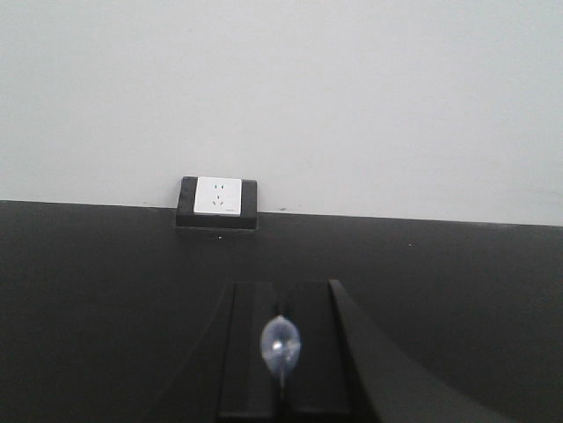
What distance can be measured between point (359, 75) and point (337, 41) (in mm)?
73

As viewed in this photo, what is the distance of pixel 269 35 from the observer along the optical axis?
0.77 metres

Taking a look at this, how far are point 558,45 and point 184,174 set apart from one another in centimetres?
74.3

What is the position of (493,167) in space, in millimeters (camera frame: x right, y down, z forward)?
(434, -60, 885)

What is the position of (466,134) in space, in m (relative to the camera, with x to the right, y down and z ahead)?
(0.366, -0.124, 0.856)

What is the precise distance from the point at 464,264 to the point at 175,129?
0.56 m

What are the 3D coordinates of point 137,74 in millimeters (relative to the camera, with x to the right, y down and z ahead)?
(-253, -219, 775)

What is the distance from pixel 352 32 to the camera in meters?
0.78

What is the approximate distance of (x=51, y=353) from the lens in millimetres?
456

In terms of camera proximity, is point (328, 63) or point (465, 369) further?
point (328, 63)

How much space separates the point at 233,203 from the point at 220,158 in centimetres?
9.6

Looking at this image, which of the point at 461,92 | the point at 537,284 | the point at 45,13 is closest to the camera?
the point at 537,284

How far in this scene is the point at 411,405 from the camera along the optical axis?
0.07 meters

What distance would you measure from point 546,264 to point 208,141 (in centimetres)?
63.8

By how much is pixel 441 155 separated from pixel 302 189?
284 mm

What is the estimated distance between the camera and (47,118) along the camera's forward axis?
2.586 feet

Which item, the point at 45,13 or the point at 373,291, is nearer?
the point at 373,291

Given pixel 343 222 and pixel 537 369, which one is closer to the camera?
pixel 537 369

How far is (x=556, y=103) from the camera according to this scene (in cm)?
85.0

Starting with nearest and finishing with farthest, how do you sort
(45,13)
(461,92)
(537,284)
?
(537,284), (45,13), (461,92)

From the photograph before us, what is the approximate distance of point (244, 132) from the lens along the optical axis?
2.703 feet

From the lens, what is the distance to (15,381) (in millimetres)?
416

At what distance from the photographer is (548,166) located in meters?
0.89
